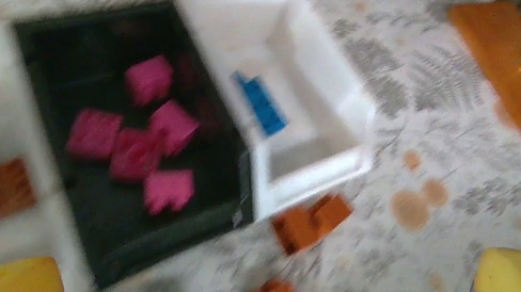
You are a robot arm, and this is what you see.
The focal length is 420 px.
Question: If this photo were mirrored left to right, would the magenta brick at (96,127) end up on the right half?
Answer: yes

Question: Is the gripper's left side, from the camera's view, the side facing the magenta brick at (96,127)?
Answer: yes

